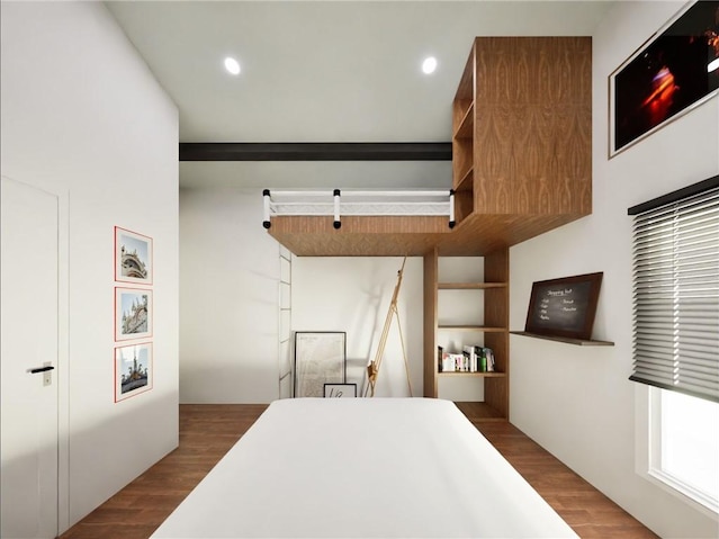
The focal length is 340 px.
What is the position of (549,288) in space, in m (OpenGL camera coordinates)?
(1.54, -0.15, -2.77)

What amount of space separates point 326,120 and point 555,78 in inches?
71.4

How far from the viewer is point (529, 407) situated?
10.3 ft

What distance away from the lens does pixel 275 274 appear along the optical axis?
171 inches

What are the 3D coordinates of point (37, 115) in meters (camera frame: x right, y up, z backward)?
(-1.57, 0.75, -1.67)

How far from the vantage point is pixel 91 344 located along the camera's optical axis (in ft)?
6.58

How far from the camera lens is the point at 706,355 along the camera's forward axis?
1496 millimetres

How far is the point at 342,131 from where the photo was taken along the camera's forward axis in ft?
10.7

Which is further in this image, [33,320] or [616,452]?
[616,452]

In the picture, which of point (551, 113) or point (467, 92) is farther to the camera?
point (467, 92)

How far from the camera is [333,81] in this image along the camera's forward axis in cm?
266

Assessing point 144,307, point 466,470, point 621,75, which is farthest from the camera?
point 144,307

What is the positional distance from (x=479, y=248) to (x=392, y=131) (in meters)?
1.54

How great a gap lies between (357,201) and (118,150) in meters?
1.76

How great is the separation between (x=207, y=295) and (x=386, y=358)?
95.3 inches

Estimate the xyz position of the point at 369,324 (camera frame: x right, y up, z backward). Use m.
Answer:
(0.13, -0.71, -4.38)

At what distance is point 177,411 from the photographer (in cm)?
292

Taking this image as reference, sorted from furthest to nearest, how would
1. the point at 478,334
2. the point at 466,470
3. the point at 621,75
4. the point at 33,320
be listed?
1. the point at 478,334
2. the point at 621,75
3. the point at 33,320
4. the point at 466,470

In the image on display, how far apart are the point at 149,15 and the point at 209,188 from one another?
7.86 feet

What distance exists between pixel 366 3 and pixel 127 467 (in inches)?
132

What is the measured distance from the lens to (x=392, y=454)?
4.78 feet

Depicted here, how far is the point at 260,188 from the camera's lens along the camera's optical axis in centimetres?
437
